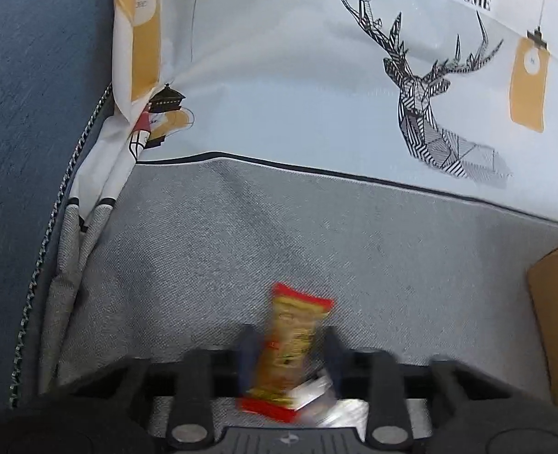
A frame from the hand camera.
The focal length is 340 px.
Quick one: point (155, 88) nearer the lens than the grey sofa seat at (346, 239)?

No

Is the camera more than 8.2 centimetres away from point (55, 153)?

Yes

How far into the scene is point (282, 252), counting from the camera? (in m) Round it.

0.19 metres

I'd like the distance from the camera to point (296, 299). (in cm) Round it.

17 centimetres

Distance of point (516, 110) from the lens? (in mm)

310 millimetres

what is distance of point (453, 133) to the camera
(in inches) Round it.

12 inches

